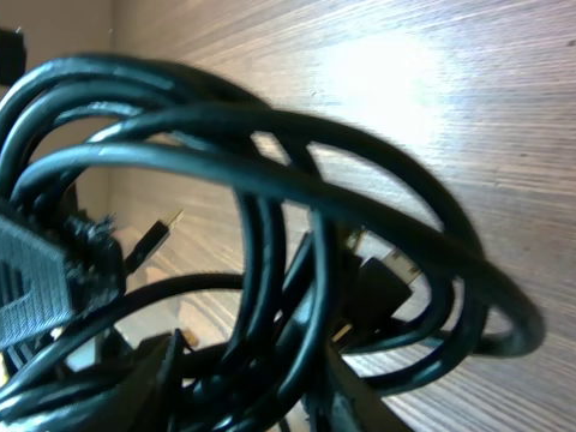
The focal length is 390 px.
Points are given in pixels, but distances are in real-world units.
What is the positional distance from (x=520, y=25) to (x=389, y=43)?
88 mm

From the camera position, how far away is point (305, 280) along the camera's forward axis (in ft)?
0.294

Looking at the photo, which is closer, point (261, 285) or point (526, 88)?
point (261, 285)

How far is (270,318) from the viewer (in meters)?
0.093

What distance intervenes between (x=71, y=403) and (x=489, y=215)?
25.2cm

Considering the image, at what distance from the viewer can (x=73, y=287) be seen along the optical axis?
0.086 meters

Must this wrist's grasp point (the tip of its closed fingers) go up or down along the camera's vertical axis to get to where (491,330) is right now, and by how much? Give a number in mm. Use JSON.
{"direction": "down", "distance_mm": 39}

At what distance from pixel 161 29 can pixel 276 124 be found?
602 mm

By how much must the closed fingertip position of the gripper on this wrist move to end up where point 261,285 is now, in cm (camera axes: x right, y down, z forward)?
(0.4, -1.9, -0.3)

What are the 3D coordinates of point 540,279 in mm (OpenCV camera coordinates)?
(148, 37, 244)

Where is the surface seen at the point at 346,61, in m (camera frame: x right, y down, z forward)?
(0.048, -0.131, 0.335)

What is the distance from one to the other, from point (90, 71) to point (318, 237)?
2.40 inches

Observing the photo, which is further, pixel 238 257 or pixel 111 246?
pixel 238 257

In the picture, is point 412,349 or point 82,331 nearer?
point 82,331

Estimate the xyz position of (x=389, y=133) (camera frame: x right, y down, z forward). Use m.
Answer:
(0.077, -0.064, 0.310)

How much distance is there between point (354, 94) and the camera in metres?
0.330

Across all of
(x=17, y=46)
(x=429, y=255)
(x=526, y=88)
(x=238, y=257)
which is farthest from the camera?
(x=238, y=257)

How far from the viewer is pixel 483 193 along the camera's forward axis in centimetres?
26.3

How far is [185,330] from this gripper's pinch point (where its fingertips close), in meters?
0.514

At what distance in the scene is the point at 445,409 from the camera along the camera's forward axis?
0.289 m

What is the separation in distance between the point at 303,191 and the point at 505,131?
0.755 ft

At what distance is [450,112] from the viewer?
0.903ft

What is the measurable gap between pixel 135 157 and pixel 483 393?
11.17 inches

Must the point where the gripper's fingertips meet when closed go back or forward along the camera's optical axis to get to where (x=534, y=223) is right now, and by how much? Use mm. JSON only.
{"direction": "forward", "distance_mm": 150}

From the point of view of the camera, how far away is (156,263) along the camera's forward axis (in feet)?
2.076

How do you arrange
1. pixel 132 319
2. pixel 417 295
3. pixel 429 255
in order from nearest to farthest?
pixel 429 255 < pixel 417 295 < pixel 132 319

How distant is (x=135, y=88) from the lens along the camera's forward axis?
0.261ft
